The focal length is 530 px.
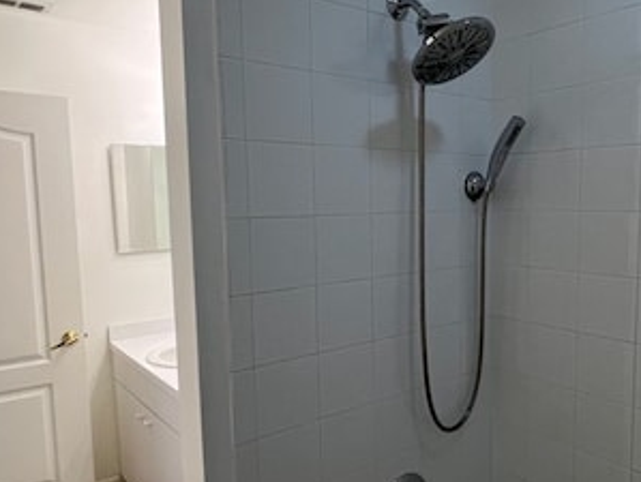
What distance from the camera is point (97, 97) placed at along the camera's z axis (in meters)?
2.78

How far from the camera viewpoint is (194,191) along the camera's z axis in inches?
40.7

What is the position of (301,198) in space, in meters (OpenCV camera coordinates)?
(-0.03, -0.09, 1.17)

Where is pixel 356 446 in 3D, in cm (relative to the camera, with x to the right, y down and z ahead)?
(10, 50, 128)

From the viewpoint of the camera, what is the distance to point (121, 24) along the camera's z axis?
2717 mm

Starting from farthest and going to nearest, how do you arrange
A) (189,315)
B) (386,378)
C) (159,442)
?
(159,442), (386,378), (189,315)

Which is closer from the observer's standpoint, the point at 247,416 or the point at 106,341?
the point at 247,416

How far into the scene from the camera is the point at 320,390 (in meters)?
1.22

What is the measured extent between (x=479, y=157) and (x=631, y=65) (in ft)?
1.46

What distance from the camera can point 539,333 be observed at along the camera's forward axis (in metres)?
1.39

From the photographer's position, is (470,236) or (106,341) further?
(106,341)

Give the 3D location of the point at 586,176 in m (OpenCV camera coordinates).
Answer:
(0.67, -0.16, 1.24)

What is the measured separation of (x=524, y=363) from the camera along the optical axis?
1.43m

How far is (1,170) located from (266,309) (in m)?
1.80

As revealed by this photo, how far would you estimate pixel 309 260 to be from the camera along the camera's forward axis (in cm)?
118

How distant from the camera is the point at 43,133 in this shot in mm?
2491

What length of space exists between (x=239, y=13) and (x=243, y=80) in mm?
125

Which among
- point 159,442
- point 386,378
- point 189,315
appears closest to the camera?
point 189,315

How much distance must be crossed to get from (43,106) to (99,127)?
12.5 inches

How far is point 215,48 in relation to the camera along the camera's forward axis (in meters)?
1.05

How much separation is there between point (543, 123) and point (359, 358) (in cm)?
78

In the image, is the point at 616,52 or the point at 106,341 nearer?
the point at 616,52

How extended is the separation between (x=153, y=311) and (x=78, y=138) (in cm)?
93
